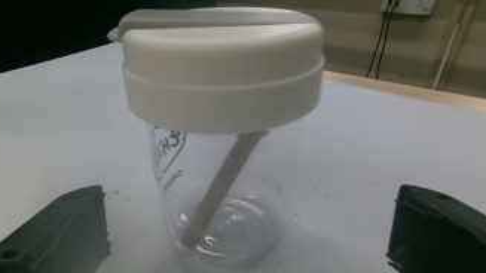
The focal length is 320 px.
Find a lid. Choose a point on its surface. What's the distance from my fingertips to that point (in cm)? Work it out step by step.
Where the fingertips would meet: at (244, 196), depth ≈ 11.2 cm
Lid: at (223, 70), depth ≈ 9.9 cm
Forward = object depth - fingertip depth = 9.9 - 11.2 = -1.3 cm
Right of the fingertips ≈ -0.8 cm
Down from the fingertips ≈ -3.9 cm
Straight-line distance = √(forward² + right² + down²) = √((-1.3)² + (-0.8)² + (-3.9)²) = 4.2 cm
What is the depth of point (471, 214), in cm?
7.4
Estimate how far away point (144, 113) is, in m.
0.118
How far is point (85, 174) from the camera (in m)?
0.246
